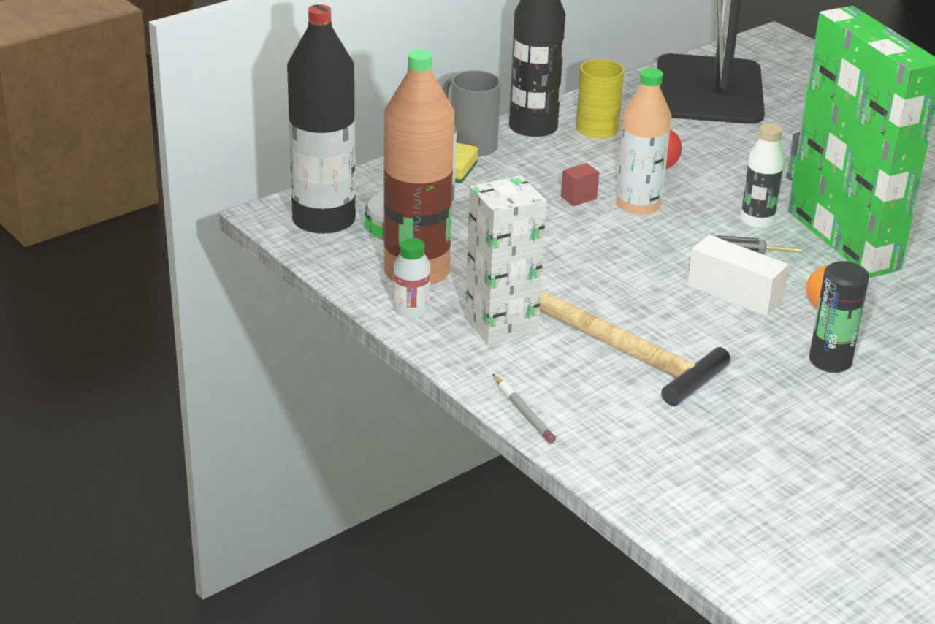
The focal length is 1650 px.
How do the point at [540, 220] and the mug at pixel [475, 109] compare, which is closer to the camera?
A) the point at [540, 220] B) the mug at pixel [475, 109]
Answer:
A
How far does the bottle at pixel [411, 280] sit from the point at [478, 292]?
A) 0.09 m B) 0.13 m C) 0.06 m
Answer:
A
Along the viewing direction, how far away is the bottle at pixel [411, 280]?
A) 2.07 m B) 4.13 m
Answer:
A
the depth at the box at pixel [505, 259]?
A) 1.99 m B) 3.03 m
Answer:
A
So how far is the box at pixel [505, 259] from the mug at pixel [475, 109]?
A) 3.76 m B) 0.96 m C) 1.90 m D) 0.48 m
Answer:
D
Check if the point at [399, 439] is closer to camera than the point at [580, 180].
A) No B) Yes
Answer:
A
